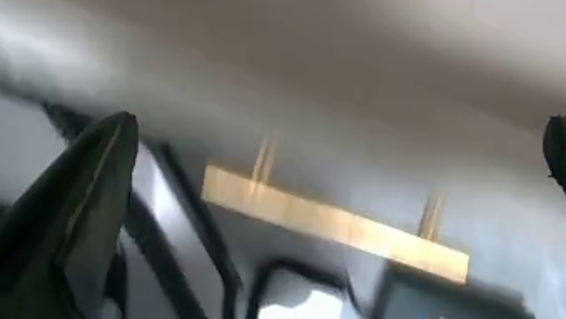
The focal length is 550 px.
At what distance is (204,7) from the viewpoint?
0.360 metres

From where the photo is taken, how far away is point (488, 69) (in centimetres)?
36.4

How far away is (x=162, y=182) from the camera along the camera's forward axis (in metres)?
0.500

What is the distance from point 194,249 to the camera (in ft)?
1.673

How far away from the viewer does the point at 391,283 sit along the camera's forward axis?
685mm

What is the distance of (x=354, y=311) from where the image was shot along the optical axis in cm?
70.2

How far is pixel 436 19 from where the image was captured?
36.3 cm

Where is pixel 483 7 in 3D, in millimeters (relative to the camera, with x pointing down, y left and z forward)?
(-104, -136, 362)

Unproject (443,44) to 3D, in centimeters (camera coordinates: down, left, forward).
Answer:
(-7.9, -10.9, 36.5)

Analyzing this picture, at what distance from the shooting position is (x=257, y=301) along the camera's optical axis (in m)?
0.703

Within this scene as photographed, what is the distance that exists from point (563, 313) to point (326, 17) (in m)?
0.564

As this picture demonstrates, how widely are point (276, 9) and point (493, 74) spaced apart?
15.4 cm

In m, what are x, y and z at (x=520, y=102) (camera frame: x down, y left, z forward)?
(-0.039, -0.162, 0.364)

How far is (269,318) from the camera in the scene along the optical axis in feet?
2.316
